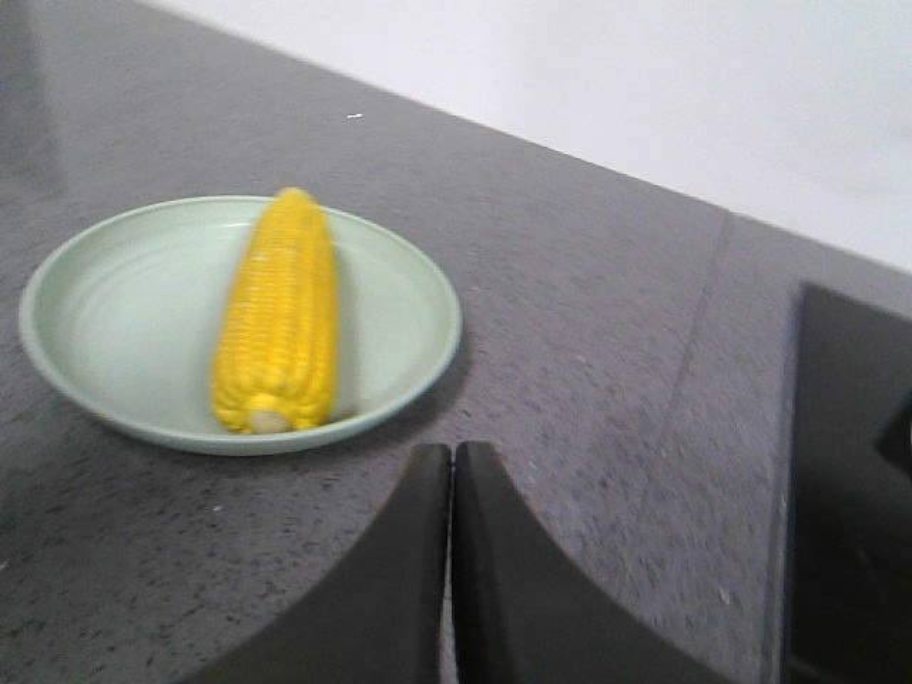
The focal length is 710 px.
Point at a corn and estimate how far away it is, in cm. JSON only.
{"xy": [274, 369], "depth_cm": 27.2}
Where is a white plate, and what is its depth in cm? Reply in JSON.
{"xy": [121, 307], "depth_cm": 31.9}
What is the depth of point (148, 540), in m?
0.24
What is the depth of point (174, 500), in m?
0.25
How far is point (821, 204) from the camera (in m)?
0.57
